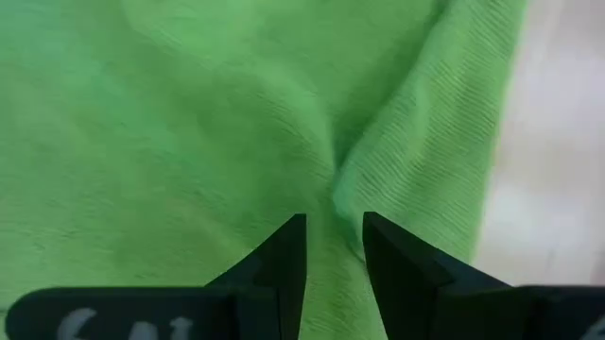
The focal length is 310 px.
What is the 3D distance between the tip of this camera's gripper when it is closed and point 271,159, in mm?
37

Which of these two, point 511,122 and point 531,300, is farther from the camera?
point 511,122

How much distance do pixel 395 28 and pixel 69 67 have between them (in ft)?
0.407

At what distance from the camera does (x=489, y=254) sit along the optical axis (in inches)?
6.00

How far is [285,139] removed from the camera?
12.3 cm

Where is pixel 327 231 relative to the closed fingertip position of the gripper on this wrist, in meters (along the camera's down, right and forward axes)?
(0.005, -0.001, 0.017)

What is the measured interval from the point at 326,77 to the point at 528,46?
10.1cm

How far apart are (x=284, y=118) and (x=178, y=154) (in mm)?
43

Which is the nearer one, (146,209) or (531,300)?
(531,300)

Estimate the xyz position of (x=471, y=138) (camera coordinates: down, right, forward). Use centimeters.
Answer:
(-1.5, 7.0, 12.9)

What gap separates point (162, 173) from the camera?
0.376 ft

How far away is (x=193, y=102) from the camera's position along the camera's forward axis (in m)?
0.114

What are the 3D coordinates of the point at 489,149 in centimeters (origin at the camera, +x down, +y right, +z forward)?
(-1.0, 8.0, 13.2)

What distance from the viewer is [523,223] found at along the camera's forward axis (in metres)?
0.154

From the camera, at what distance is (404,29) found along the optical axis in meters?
0.128

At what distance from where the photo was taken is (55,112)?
105 mm

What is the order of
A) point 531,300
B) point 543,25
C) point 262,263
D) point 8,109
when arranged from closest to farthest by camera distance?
point 531,300
point 262,263
point 8,109
point 543,25

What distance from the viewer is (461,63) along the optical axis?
12.4 cm

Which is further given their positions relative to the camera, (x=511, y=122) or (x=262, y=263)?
(x=511, y=122)

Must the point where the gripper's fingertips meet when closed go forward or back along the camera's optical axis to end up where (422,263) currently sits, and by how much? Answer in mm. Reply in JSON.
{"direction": "back", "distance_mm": 42}

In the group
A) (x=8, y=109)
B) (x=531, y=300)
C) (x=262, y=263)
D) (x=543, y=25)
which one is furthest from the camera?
(x=543, y=25)

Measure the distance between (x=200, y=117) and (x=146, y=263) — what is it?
0.060 metres

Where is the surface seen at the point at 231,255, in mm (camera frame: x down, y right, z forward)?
(33, -30, 124)

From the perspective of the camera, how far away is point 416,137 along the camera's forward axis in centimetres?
12.3

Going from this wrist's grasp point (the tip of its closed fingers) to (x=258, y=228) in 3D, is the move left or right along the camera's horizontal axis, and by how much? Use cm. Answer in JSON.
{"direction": "left", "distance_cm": 2.9}

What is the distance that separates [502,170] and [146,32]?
16.5cm
